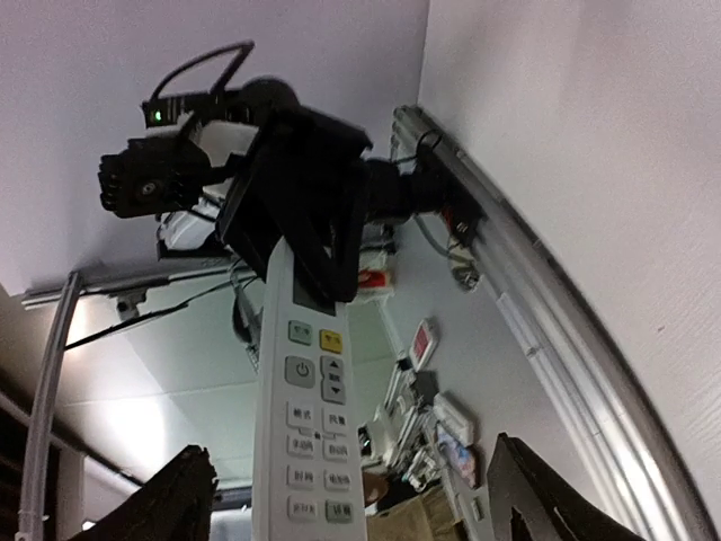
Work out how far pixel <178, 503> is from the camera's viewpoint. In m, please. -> Approx. 0.072m
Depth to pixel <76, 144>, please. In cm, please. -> Approx. 54.5cm
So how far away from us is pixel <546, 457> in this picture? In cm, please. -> Approx. 41.8cm
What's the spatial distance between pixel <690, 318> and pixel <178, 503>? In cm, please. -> Approx. 33.4cm
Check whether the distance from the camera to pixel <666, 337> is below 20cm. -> No
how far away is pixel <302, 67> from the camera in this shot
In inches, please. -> Approx. 22.1in
